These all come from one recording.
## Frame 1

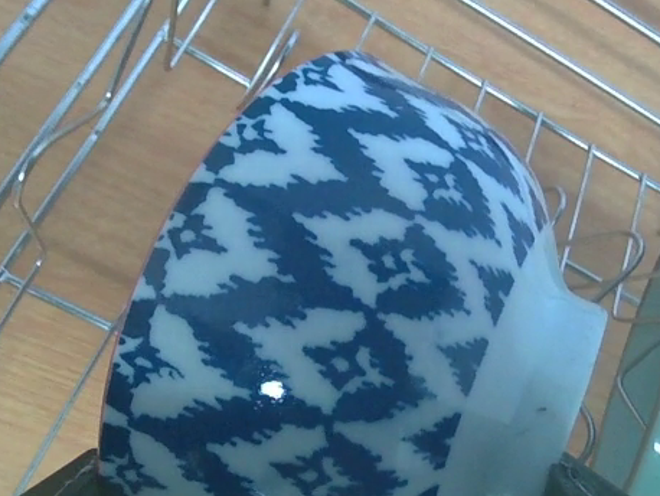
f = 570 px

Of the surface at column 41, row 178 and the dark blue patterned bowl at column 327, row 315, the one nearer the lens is the dark blue patterned bowl at column 327, row 315.
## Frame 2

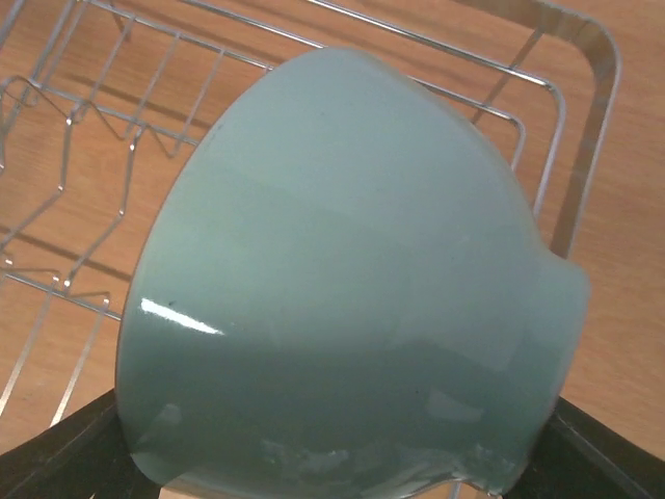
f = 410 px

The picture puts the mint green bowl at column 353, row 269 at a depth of 6 cm.
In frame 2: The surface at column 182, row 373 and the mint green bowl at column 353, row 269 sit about 3 cm from each other.
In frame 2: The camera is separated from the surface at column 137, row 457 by 7 cm.
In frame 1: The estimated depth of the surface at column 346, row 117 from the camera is 8 cm.
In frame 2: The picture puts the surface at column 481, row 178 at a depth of 7 cm.
